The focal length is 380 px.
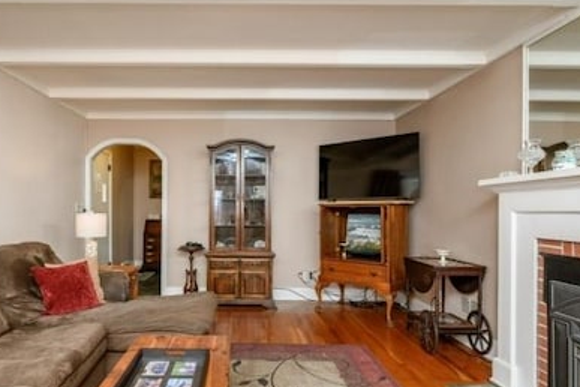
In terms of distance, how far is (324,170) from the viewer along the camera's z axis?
4889 mm

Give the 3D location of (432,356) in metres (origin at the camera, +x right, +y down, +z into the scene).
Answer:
(1.13, 1.33, 3.18)

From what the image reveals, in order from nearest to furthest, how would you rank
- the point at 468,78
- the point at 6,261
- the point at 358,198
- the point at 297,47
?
the point at 6,261, the point at 297,47, the point at 468,78, the point at 358,198

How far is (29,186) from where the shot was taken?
3424mm

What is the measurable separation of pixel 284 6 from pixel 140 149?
544 cm

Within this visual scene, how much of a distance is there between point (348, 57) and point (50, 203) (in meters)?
3.36

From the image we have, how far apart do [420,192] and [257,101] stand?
6.92ft

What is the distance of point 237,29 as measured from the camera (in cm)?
272

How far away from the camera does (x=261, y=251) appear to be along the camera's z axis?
15.3 ft

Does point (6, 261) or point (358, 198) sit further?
point (358, 198)

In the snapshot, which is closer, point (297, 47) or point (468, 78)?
point (297, 47)

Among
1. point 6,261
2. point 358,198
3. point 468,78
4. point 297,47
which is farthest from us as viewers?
point 358,198

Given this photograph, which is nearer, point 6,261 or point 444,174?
point 6,261

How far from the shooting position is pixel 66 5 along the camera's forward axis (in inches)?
90.6

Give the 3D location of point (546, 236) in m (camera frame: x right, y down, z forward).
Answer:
(1.53, 0.27, 2.53)

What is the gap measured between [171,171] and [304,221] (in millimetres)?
1893

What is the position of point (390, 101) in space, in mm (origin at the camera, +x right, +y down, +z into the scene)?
(1059, -995, 4394)

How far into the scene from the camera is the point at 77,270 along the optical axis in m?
2.67

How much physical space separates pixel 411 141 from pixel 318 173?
1.22 m

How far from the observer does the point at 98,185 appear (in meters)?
5.15

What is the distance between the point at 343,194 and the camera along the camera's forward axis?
4693 millimetres

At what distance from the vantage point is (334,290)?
5075 mm

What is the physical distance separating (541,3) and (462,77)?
4.44 feet
